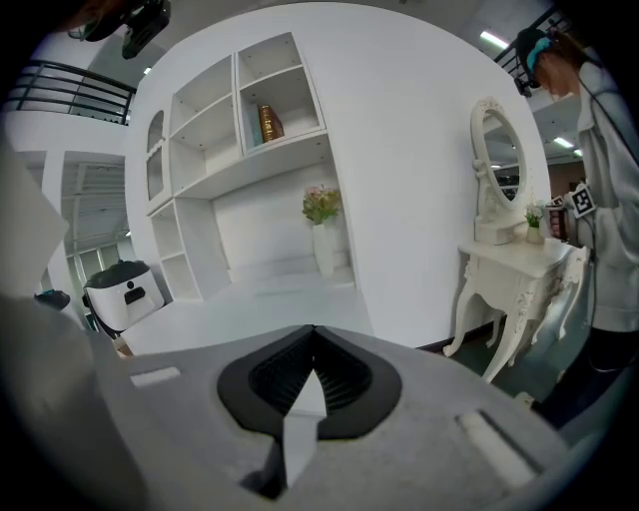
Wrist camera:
- Tell me: point (353,277) or point (408,335), which is nearer the camera?
= point (353,277)
- what depth is point (373,281) at
(Unit: cm)
= 74
- How far away does point (417,227) sit from the point where this was shot (cm)?
= 64
